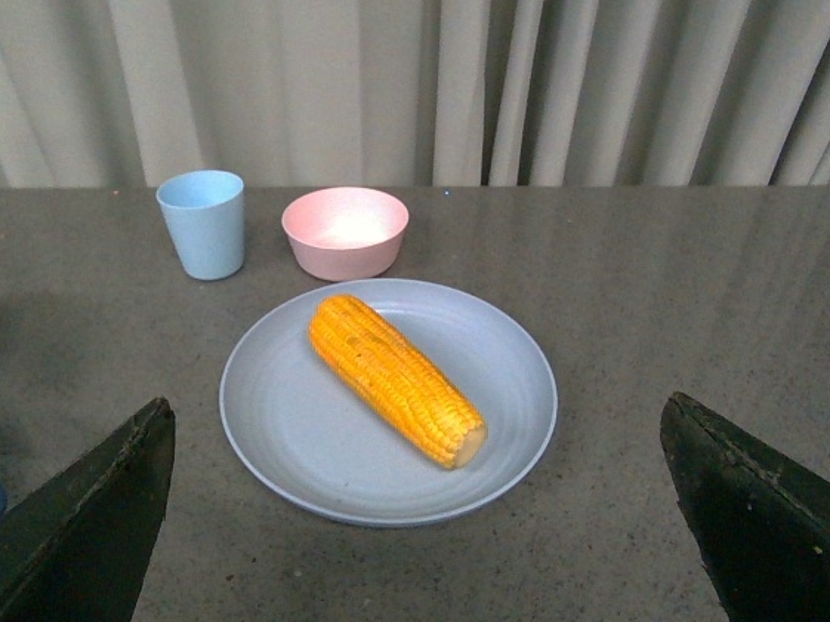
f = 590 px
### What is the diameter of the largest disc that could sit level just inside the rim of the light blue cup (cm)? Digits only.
7.1

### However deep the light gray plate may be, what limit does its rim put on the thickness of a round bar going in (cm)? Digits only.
21.2

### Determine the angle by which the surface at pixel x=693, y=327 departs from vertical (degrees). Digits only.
90

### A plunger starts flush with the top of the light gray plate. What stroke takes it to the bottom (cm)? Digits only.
2.4

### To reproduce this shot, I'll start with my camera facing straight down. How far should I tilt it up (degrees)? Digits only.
53

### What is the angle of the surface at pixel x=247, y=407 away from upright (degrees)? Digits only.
52

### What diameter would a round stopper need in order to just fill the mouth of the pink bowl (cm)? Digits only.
10.9

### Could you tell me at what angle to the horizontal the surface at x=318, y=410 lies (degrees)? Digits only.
2

